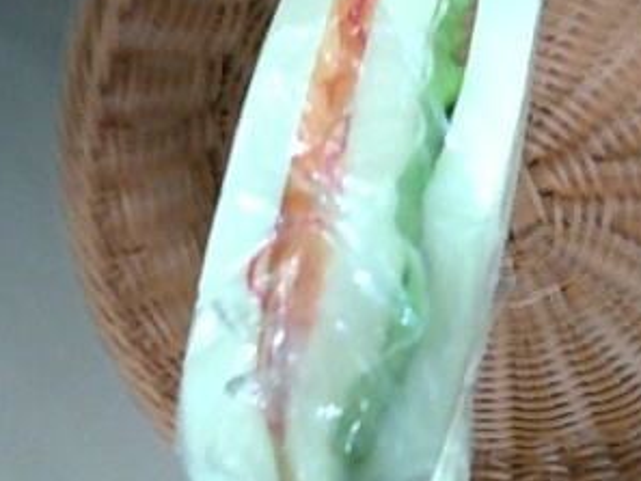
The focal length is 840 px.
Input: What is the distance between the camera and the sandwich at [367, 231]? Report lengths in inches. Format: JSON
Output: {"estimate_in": 4.9}
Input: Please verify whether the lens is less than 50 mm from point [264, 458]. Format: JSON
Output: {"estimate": false}
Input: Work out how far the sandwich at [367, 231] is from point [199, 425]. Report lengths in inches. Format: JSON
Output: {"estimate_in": 1.4}
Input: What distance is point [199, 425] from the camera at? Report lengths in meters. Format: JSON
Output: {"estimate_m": 0.120}
